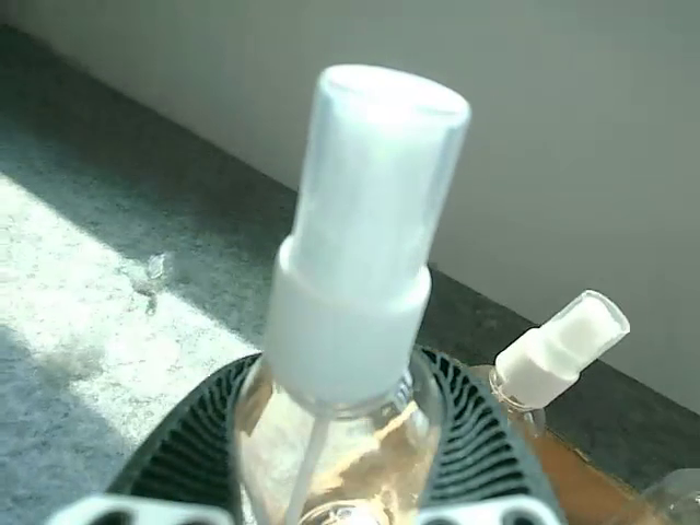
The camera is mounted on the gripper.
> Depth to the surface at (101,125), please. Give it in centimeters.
The surface at (101,125) sits about 44.0 centimeters away.
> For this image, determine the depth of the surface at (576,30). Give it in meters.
0.289 meters.
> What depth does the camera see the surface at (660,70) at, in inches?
Close to 10.9 inches.
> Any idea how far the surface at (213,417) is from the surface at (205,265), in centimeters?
Somewhere around 25.5 centimeters.
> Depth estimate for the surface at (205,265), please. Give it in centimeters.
Approximately 33.4 centimeters.
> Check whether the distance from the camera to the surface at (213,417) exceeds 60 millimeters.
Yep
